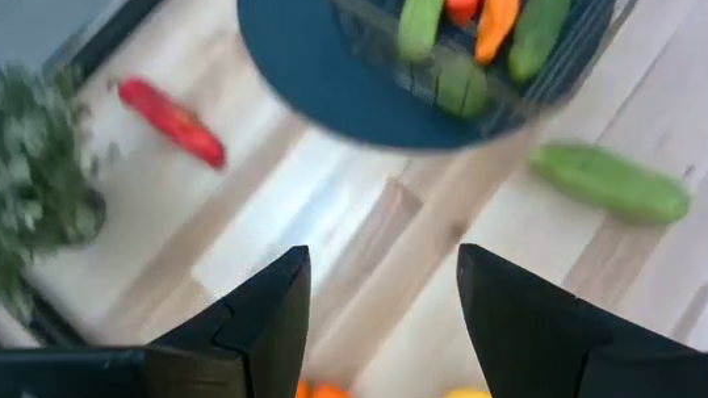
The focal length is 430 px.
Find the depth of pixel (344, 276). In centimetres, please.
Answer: Its depth is about 38.1 cm.
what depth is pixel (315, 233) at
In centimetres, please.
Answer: Roughly 39.1 cm from the viewpoint.
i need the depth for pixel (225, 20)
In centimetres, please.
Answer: Depth: 44.6 cm.
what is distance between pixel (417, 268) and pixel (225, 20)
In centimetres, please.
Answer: approx 32.5 cm
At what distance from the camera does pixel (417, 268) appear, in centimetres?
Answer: Somewhere near 37.9 cm.
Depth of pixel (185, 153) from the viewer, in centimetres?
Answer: Approximately 41.6 cm.
